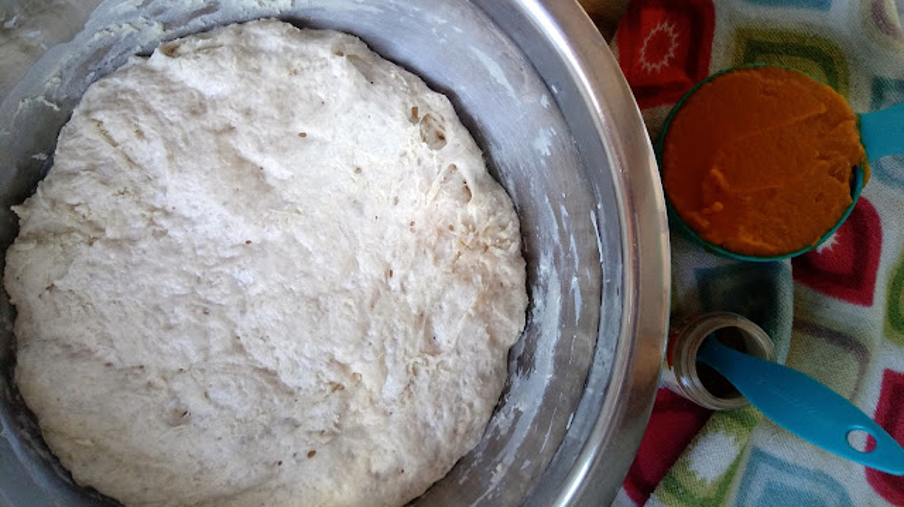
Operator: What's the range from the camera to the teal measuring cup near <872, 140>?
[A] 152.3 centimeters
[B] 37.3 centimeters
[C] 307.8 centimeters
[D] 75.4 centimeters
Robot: B
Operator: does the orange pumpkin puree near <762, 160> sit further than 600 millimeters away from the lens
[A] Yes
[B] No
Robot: B
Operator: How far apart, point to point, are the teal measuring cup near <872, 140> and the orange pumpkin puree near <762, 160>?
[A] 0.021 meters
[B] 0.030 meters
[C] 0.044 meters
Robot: C
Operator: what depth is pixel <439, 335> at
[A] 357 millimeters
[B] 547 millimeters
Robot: A
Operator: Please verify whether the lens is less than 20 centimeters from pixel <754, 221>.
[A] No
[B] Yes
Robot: A
